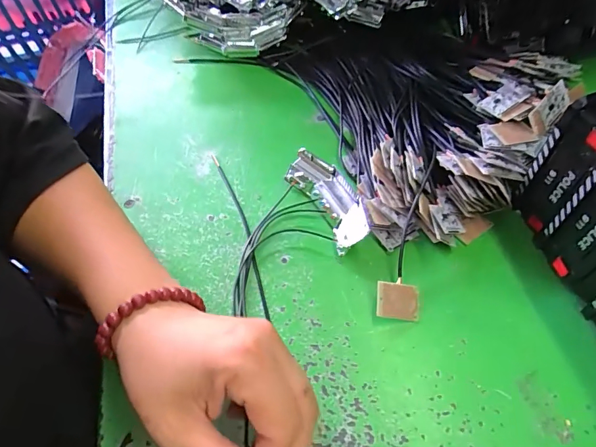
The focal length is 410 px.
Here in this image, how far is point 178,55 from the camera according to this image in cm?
48.6

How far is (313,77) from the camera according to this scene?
44.8cm

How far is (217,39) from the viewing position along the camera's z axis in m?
0.466

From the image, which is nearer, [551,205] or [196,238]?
[551,205]

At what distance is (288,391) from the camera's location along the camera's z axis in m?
0.192

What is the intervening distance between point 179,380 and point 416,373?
0.160 metres

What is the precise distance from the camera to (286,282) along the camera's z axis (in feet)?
1.028

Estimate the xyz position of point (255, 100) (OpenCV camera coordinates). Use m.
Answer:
(-0.047, -0.136, 0.449)

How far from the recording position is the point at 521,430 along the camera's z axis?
253 mm

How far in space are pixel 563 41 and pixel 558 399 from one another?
1.164 ft

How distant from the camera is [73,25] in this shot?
74.3 centimetres

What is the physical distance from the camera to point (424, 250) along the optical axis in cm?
32.6

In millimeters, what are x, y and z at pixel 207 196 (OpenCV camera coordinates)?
(-81, -24, 365)

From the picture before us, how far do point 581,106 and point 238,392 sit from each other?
256 mm

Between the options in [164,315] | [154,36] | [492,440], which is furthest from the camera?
[154,36]

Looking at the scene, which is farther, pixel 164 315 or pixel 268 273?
pixel 268 273

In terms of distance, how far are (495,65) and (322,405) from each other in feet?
1.079

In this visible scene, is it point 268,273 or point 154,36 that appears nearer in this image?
point 268,273

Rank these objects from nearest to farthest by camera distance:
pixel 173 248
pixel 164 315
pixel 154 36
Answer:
pixel 164 315 < pixel 173 248 < pixel 154 36

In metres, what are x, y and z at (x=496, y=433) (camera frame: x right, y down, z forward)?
(0.123, 0.130, 0.253)

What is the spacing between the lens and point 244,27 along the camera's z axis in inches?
18.13

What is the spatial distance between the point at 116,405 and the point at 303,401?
146mm

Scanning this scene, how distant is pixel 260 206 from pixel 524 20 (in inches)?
13.74
